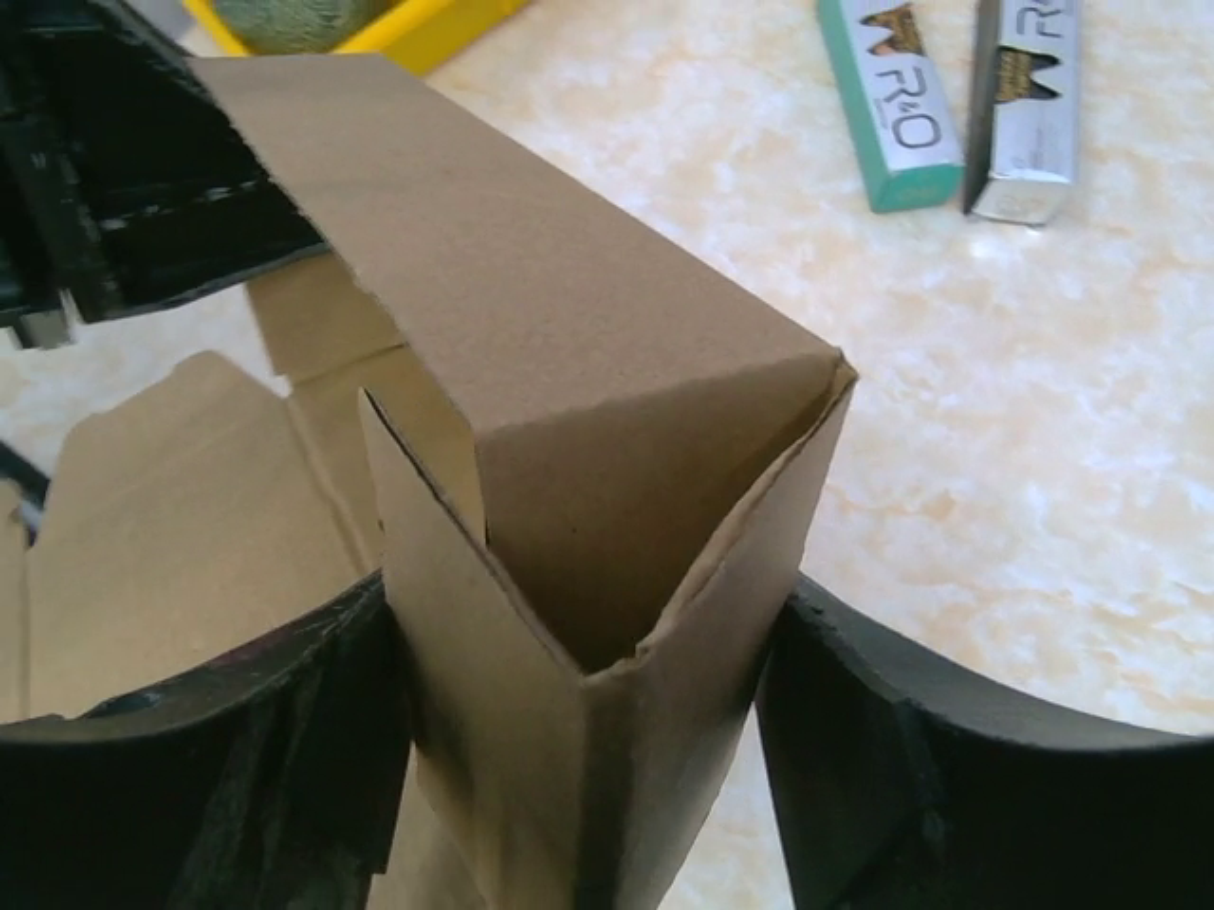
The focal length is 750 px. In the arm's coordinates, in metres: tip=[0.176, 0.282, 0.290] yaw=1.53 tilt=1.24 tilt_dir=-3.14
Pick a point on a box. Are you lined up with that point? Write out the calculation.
Box: at (1021, 162)
Where the gripper would land if it went straight down: (588, 561)
Offset right in the image ≈ 0.226 m
Offset up in the image ≈ 0.287 m
Image right, in the arm's axes = (cos(yaw), sin(yaw)) = (cos(1.53), sin(1.53)) = (0.041, 0.999)
Image up, in the arm's axes = (-sin(yaw), cos(yaw)) = (-0.999, 0.041)
Move = offset right × image right + offset up × image up = 0.226 × (0.041, 0.999) + 0.287 × (-0.999, 0.041) = (-0.277, 0.238) m
Target = tip + move = (0.176, 0.282) + (-0.277, 0.238) = (-0.101, 0.520) m
Distance to move = √((-0.277)² + 0.238²) = 0.365 m
Lined up (within 0.02 m)? 0.365 ≥ 0.02, so no
